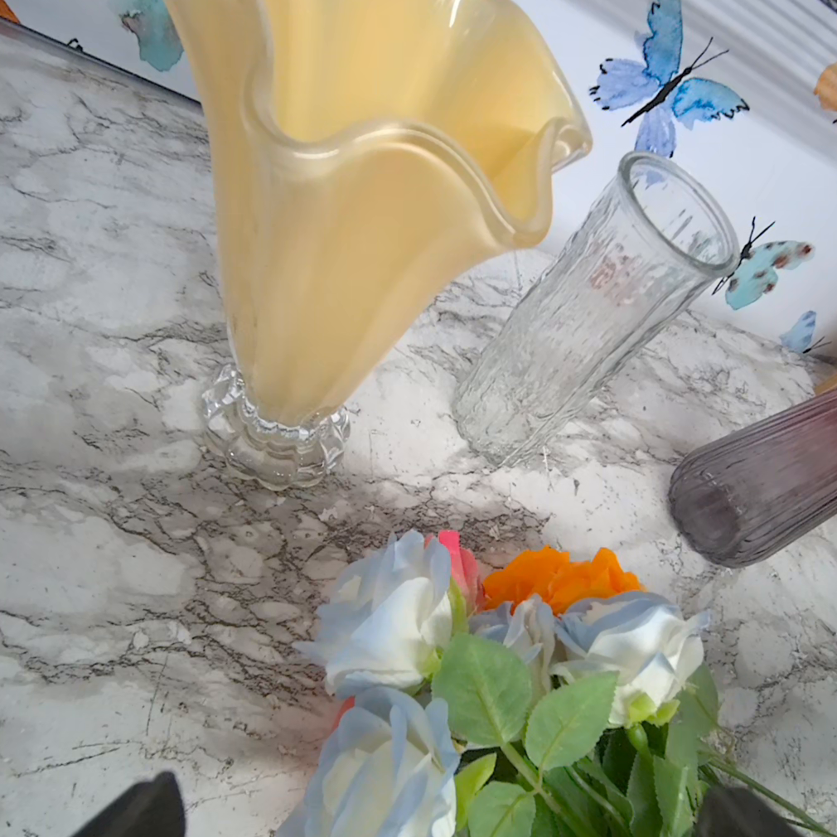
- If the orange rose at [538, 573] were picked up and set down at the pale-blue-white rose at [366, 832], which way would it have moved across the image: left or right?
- Left.
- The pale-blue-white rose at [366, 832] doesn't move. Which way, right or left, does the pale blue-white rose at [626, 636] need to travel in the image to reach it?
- Left.
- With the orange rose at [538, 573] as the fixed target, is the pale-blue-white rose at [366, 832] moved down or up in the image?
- Up.
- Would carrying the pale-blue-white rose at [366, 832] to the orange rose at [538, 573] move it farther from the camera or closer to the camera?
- Farther.
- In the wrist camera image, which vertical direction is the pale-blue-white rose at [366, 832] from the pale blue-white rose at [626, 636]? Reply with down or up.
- Down.
